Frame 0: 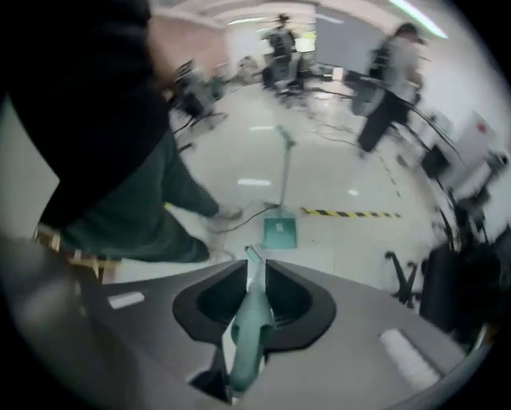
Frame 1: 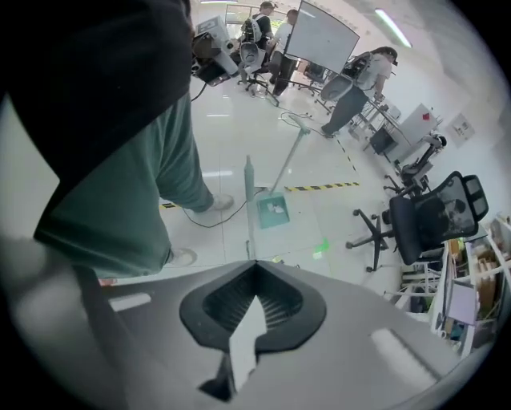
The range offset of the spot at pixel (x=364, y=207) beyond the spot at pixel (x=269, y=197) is 21.7 cm.
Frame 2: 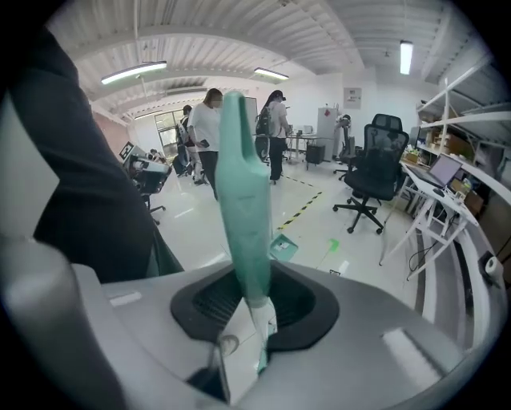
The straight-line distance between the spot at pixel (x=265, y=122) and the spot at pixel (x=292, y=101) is 291.6 cm.
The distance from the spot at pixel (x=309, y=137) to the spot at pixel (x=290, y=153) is 124.8 cm.
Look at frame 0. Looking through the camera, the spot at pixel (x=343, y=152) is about 117.7 cm away.
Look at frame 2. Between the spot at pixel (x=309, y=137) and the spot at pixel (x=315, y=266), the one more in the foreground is the spot at pixel (x=315, y=266).
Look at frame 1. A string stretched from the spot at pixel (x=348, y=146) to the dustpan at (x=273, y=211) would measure 186.0 cm.
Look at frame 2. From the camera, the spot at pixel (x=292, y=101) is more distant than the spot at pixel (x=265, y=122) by 156.9 cm.
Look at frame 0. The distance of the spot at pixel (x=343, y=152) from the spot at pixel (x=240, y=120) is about 152.8 cm.
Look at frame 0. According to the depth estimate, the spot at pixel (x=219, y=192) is 107.4 cm from the camera.
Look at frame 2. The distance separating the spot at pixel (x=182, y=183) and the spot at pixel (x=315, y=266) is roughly 330.6 cm.
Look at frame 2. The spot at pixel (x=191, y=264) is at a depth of 100.1 cm.
